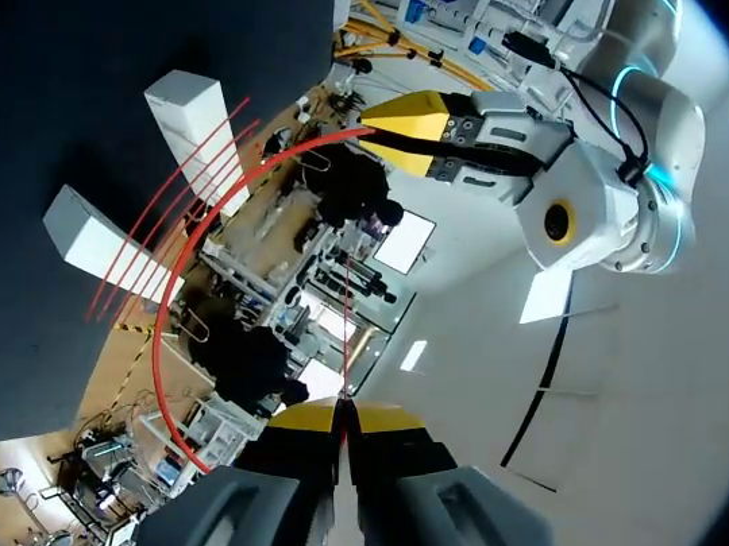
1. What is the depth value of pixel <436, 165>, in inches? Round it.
7in
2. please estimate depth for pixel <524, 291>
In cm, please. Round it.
267cm
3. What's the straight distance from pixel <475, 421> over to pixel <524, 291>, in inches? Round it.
56in
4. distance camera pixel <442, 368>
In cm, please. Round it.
349cm
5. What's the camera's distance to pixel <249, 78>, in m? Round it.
0.42m
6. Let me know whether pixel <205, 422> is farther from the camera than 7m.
no
